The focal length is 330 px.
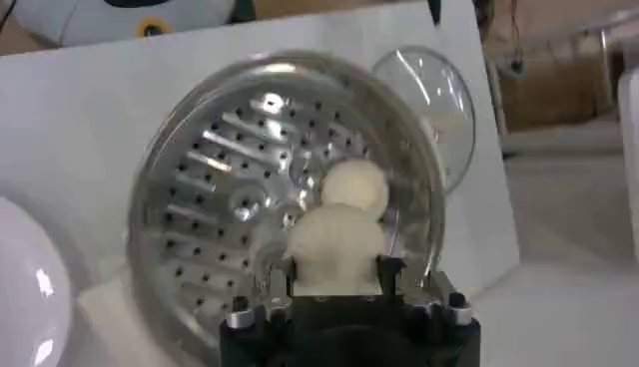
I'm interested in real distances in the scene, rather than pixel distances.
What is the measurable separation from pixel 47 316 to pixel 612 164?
1.638m

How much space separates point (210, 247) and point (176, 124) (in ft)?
0.388

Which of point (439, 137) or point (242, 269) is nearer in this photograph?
point (242, 269)

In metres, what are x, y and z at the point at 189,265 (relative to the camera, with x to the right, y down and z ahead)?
(-0.124, 0.072, 0.304)

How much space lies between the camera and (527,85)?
5.022 ft

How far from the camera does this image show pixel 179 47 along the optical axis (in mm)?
429

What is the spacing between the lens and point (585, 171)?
1196 mm

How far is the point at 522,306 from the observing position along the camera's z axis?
0.623 metres

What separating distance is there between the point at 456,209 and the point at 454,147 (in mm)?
125

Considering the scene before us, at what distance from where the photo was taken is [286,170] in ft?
1.117

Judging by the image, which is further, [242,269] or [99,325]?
[242,269]

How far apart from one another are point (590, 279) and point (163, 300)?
77.3cm

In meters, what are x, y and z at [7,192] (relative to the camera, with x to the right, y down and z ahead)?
(-0.346, 0.005, 0.354)

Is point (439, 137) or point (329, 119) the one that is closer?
point (329, 119)

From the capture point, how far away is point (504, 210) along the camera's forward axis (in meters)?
0.709

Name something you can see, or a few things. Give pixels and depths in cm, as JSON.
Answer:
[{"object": "perforated tray", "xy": [211, 190], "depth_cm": 30.8}]

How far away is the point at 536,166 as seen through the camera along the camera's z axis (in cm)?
136.3

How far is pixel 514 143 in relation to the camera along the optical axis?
1214 millimetres
